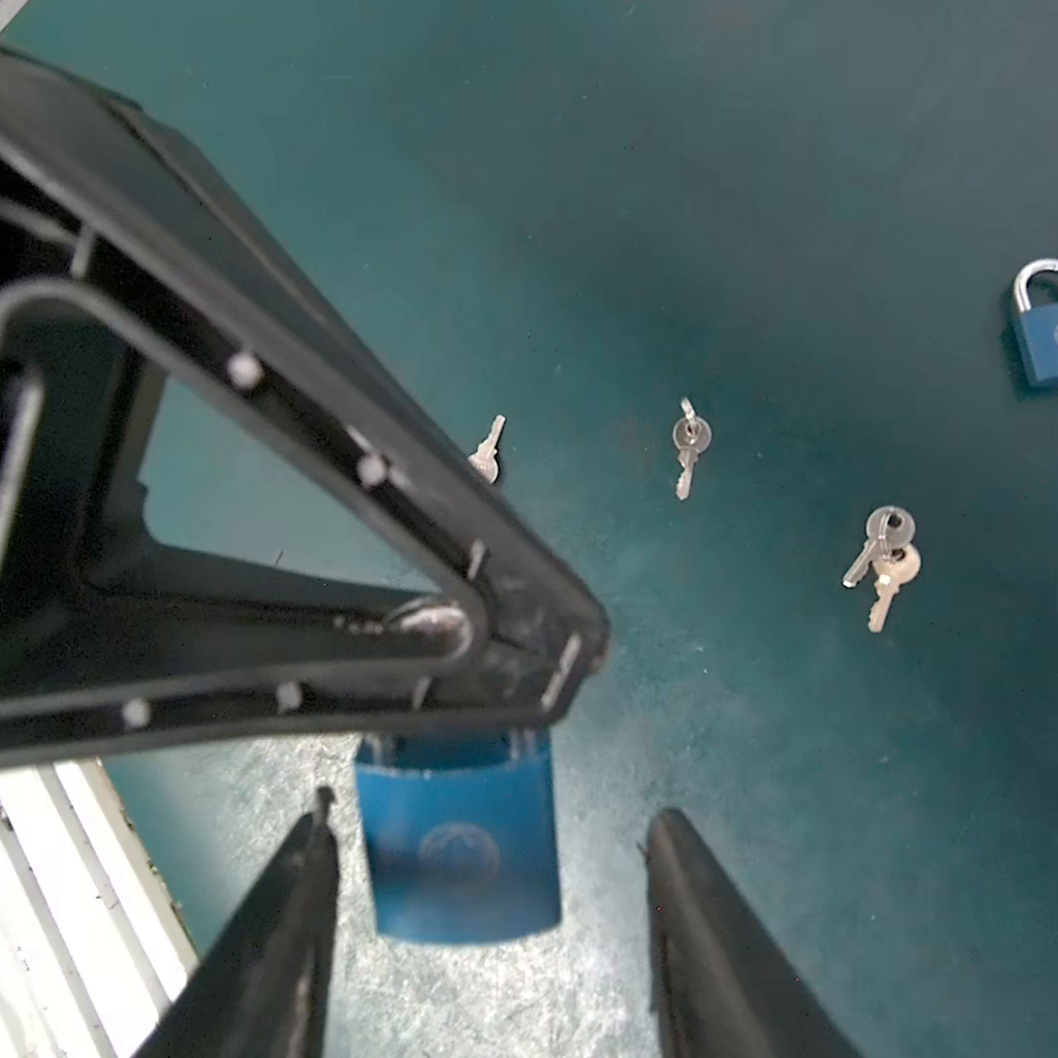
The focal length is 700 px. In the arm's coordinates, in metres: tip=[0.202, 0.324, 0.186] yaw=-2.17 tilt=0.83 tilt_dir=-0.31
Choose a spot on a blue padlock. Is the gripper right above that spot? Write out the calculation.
Blue padlock: pixel (456, 855)
Going straight down, the gripper lands at: (483, 851)
Offset right in the picture ≈ 0.000 m
Offset up in the picture ≈ 0.002 m
Picture right, in the arm's axes = (cos(yaw), sin(yaw)) = (cos(-2.17), sin(-2.17)) = (-0.564, -0.826)
Picture up, in the arm's axes = (-sin(yaw), cos(yaw)) = (0.826, -0.564)
Move = offset right * picture right + offset up * picture up = 0.000 * (-0.564, -0.826) + 0.002 * (0.826, -0.564) = (0.002, -0.001) m
New position = tip + move = (0.202, 0.324) + (0.002, -0.001) = (0.204, 0.323) m
Distance to move = sqrt(0.002^2 + (-0.001)^2) = 0.002 m
Lined up (within 0.02 m)? 0.002 < 0.02, so yes
